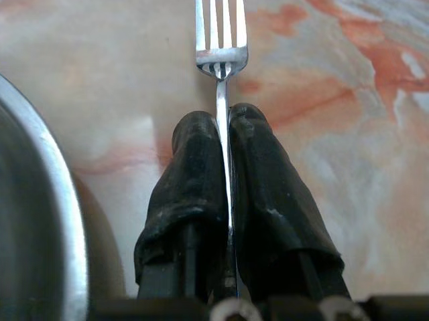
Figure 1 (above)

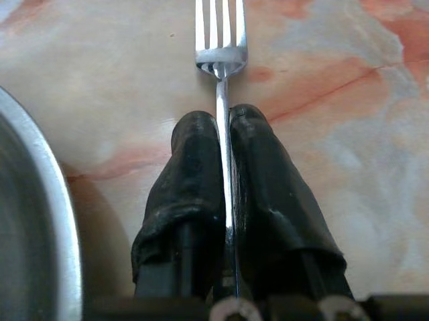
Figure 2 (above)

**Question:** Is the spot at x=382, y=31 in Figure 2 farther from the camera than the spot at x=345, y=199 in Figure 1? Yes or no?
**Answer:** yes

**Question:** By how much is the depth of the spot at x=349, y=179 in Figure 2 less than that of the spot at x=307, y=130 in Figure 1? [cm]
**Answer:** 2.4 centimeters

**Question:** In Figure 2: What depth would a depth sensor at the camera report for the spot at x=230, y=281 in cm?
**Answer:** 7.3 centimeters

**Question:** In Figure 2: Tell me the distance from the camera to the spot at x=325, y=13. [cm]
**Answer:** 14.8 centimeters

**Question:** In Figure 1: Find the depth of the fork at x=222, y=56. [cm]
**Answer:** 12.8 centimeters

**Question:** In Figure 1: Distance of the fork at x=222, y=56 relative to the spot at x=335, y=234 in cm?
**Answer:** 9.2 centimeters

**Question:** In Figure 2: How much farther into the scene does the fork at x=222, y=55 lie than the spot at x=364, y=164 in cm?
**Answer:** 2.1 centimeters

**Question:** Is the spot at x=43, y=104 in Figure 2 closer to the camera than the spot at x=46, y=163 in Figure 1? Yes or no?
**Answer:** no

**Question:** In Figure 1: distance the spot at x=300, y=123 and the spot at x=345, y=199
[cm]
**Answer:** 4.0 centimeters

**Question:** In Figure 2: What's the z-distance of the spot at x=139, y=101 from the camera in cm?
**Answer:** 11.5 centimeters

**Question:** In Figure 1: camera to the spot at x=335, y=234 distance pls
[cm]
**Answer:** 10.0 centimeters

